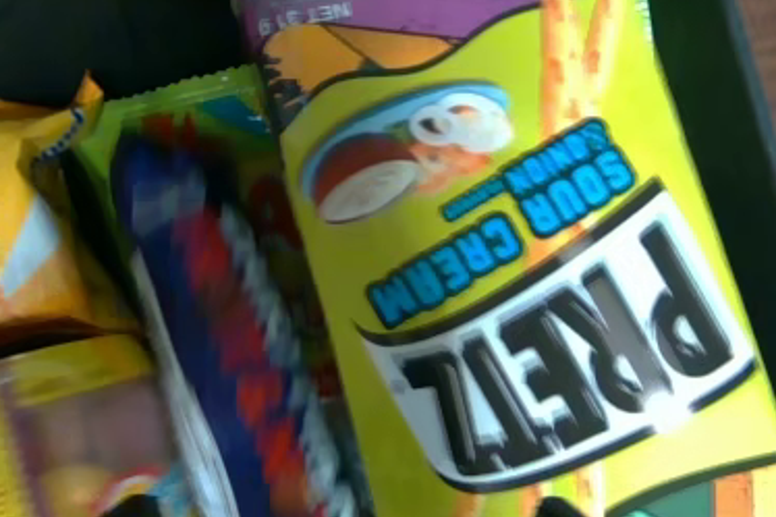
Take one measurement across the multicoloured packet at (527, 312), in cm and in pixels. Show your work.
Physical size ≈ 7.4 cm
Edges: (339, 365), (725, 258)
Size in the image = √((725 − 339)² + (365 − 258)²) = 401 px
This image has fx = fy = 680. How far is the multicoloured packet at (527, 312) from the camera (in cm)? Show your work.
Distance from the camera = focal length × physical size / size in the image = 680 × 7.4 / 401 = 12.5 cm
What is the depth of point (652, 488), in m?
0.12
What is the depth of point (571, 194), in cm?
12.4
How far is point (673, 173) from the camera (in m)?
0.13
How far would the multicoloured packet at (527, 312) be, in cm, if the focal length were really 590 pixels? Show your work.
Distance from the camera = focal length × physical size / size in the image = 590 × 7.4 / 401 = 10.9 cm
